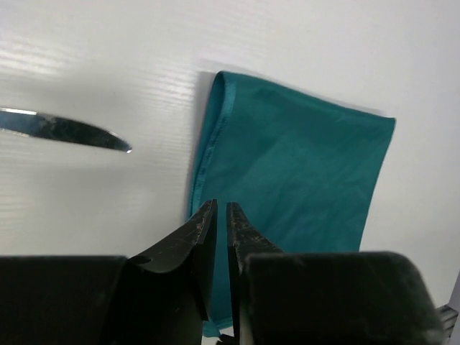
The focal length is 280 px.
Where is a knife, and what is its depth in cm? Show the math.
Position in the image: (21, 122)
Edge pixels: (64, 141), (67, 119)
Size in the image = sqrt((67 - 64)^2 + (141 - 119)^2) = 22 px
Physical size: about 1.5 cm
Depth = focal length * physical size / size in the image = 280 * 1.5 / 22 = 19.1 cm
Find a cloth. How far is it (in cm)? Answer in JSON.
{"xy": [291, 154], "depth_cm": 28.8}
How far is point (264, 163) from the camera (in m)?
0.276
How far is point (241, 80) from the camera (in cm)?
22.9
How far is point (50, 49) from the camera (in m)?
0.174
